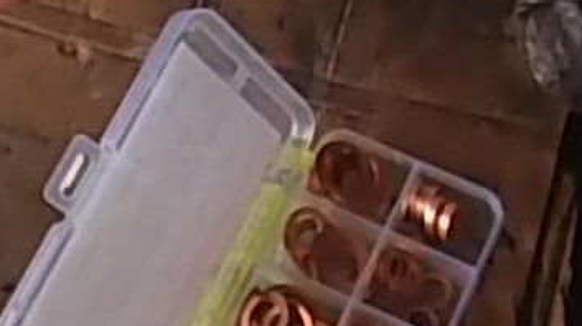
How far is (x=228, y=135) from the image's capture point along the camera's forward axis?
37.1 cm

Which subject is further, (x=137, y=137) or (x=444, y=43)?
(x=444, y=43)

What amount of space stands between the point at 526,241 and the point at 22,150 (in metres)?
0.170

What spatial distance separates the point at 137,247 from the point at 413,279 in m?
0.088

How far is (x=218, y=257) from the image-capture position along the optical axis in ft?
1.237

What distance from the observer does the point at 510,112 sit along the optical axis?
40.1cm

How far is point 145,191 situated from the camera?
0.353m

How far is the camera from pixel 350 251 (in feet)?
1.253

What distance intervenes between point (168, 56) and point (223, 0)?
75 mm

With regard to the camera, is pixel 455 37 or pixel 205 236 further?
pixel 455 37

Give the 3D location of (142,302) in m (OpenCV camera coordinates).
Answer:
(-0.045, 0.042, 0.357)

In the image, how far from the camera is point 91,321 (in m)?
0.342

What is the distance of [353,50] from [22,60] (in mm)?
113

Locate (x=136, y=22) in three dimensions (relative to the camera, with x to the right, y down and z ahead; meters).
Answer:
(-0.053, -0.048, 0.415)

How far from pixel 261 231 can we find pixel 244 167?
2.3 centimetres

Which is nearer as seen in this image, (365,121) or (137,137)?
(137,137)

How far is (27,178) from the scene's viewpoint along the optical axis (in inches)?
15.58

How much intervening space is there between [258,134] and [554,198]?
0.101m

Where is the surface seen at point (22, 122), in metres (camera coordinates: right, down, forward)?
(-0.090, -0.013, 0.403)

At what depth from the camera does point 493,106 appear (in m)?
0.403

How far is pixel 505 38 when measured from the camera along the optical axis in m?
0.410
